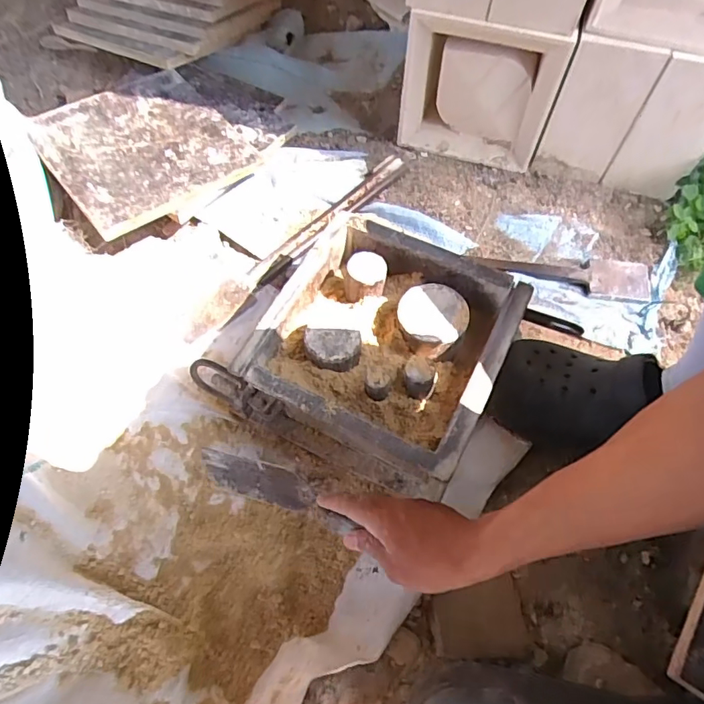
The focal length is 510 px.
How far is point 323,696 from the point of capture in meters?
0.459

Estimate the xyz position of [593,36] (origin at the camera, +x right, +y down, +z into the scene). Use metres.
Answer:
(0.280, -0.366, 0.593)

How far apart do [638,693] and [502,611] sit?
12.2 cm

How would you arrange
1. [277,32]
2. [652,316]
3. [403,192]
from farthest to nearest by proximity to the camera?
[277,32], [403,192], [652,316]

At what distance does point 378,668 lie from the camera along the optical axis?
467 millimetres

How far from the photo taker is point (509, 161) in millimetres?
757

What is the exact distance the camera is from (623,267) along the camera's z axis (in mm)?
689

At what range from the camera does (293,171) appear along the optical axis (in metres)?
0.750

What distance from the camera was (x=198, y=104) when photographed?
736 mm

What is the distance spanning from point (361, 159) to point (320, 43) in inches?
10.73

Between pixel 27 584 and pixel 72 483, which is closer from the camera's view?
pixel 27 584

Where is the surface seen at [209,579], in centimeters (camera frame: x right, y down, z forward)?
(-14.2, 22.6, 50.8)

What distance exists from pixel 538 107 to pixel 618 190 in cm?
17.7

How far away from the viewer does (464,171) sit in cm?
76.6

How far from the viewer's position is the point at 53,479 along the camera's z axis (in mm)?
554

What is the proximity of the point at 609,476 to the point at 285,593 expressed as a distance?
0.334m

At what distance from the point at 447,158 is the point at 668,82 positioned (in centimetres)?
28.4

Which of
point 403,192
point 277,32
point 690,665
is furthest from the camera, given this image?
point 277,32

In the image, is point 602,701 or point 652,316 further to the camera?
point 652,316

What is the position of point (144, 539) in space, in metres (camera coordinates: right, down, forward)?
(-0.216, 0.195, 0.532)

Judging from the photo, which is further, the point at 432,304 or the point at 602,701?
the point at 432,304

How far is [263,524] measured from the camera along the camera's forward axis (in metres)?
0.531

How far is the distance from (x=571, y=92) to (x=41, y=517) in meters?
0.796
